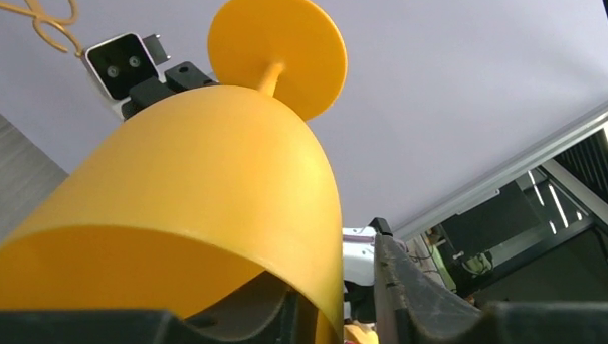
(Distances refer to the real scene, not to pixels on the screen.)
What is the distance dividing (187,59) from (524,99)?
606mm

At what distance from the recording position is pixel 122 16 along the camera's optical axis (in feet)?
2.263

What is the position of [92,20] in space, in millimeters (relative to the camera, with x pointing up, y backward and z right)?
(226, -690, -313)

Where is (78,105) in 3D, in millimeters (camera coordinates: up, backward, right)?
(108, -745, -360)

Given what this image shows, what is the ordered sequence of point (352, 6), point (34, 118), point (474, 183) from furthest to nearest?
point (474, 183)
point (34, 118)
point (352, 6)

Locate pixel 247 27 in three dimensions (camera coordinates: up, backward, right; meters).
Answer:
(0.071, -0.219, -0.027)

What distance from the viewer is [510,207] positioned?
98.8cm

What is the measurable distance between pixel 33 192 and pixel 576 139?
3.124 feet

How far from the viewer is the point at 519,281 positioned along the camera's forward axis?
4.527 meters

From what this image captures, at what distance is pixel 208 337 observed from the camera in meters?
0.042

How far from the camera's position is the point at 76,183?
10.9 centimetres

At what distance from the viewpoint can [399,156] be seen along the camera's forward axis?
828 millimetres

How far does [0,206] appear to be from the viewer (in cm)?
62.7

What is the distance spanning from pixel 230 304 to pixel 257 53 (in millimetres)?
165

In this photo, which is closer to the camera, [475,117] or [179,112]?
[179,112]

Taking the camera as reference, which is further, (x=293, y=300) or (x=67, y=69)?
(x=67, y=69)

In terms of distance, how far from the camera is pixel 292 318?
72mm

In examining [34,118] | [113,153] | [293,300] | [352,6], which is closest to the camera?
[293,300]

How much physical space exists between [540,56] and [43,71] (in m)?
0.831

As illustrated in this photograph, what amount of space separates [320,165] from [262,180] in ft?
0.100

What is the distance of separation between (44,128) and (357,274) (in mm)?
568

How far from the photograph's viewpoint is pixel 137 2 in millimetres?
681

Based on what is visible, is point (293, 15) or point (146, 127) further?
point (293, 15)
